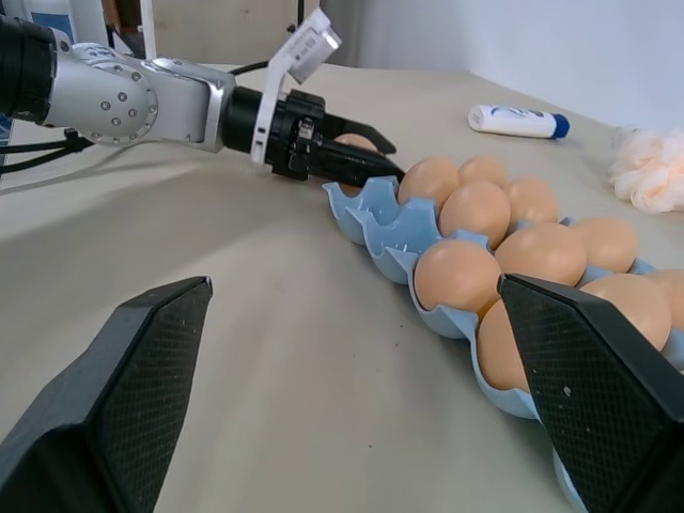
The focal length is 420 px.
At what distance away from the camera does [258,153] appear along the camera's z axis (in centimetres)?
31.5

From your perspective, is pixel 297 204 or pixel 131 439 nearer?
pixel 131 439

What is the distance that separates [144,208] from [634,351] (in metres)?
0.30

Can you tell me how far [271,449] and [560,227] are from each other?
0.18 metres

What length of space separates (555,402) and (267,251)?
21.2cm

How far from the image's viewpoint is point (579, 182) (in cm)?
44.7

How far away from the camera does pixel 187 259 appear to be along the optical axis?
10.00 inches

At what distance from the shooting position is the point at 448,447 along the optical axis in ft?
0.55

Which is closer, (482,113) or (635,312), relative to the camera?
(635,312)

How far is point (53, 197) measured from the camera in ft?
0.97

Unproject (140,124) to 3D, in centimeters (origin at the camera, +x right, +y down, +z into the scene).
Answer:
(-13.3, -8.8, 28.9)

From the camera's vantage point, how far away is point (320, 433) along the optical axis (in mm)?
167

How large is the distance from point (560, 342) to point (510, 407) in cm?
10.8

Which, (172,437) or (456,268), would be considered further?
(456,268)

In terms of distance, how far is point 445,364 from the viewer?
0.21m

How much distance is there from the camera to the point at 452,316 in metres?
0.19

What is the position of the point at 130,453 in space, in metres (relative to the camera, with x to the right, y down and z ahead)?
(-0.031, 0.030, 0.063)

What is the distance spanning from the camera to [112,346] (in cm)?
6.5

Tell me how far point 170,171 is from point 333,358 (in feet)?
0.77

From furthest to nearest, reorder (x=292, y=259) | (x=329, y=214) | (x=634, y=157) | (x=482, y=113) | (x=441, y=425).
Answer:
(x=482, y=113)
(x=634, y=157)
(x=329, y=214)
(x=292, y=259)
(x=441, y=425)

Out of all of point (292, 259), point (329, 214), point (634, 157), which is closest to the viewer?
point (292, 259)

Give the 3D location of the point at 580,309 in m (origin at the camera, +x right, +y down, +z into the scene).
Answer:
(0.044, 0.010, 0.074)

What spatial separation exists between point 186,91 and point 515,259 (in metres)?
0.24
